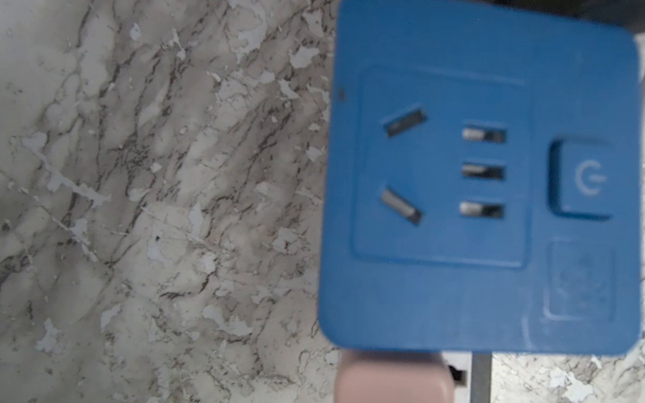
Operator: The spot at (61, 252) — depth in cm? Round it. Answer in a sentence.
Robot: That's 18 cm.
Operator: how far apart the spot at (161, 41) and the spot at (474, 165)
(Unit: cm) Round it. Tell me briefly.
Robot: Around 16 cm, point to point.
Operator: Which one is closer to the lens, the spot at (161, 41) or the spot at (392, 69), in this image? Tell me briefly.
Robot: the spot at (392, 69)
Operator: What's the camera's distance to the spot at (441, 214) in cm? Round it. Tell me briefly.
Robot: Roughly 6 cm from the viewpoint.
